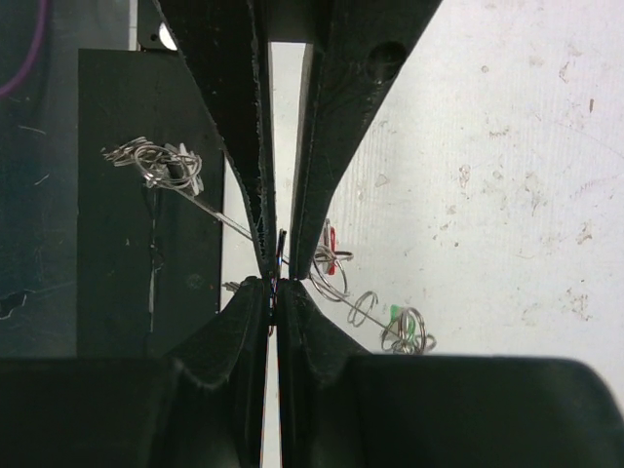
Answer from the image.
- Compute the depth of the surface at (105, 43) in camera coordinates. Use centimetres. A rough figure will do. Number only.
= 37
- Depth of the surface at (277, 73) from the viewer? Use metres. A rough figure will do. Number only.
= 0.39
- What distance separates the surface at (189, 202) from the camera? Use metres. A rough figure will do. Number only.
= 0.38
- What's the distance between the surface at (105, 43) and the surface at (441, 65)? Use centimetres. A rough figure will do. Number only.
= 31
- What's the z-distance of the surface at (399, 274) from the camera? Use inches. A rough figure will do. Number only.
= 16
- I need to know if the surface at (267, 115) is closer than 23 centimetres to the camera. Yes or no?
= Yes
